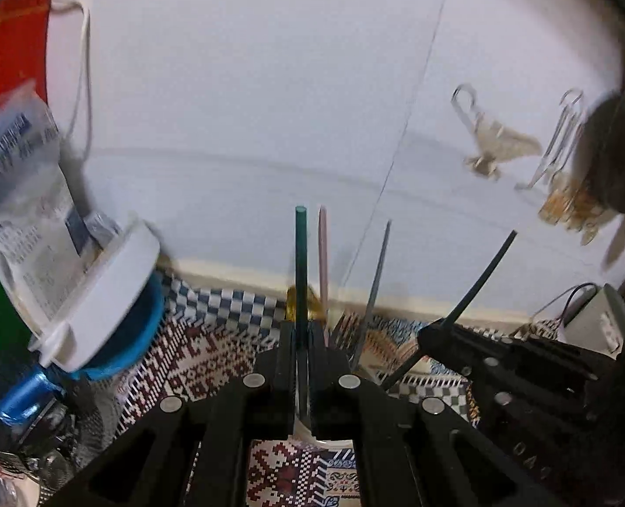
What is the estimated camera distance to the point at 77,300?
0.457 feet

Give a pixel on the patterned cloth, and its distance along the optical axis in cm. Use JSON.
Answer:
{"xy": [197, 346], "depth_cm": 29.7}

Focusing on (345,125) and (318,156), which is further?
(318,156)

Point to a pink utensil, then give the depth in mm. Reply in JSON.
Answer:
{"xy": [322, 249], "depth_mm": 301}

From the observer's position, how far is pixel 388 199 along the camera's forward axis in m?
0.265

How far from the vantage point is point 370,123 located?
214 mm

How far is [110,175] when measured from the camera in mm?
248

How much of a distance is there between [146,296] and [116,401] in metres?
0.136

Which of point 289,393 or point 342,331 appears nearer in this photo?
point 289,393

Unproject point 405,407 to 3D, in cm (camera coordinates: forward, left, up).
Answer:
(6.9, -2.9, -4.6)

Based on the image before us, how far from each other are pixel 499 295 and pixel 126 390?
1.790ft

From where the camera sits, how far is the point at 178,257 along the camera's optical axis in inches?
13.12

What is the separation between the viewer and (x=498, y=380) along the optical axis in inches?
3.20

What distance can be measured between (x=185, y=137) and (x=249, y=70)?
9.2cm

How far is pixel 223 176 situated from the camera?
0.836 ft

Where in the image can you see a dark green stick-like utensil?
[300, 259]

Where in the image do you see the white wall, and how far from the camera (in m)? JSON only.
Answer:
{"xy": [419, 158], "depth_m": 0.232}

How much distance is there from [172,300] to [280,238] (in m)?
0.171

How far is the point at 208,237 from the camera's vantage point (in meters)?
0.309

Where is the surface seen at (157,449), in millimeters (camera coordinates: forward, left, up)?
(45, 38, -49)

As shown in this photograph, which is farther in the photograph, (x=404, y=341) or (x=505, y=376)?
(x=404, y=341)
